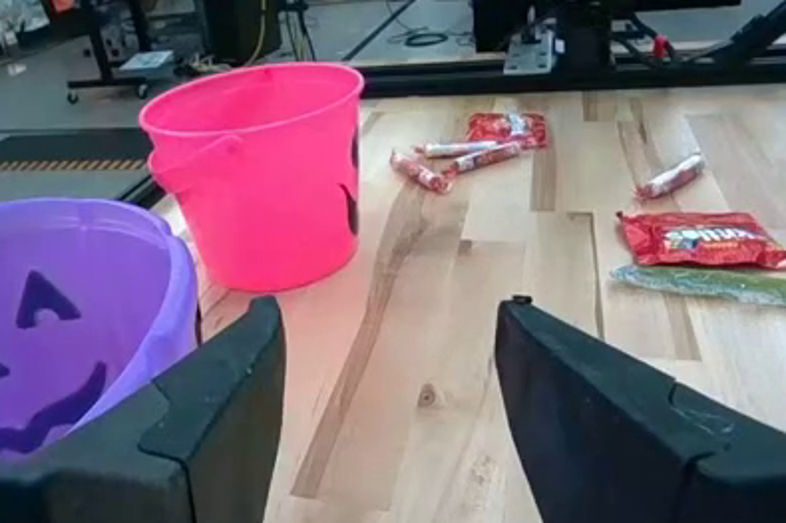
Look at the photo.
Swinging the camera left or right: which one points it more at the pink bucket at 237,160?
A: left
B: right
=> A: left
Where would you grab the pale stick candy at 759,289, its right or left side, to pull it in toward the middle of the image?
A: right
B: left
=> B: left
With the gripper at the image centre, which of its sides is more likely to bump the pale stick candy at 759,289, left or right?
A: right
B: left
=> A: right
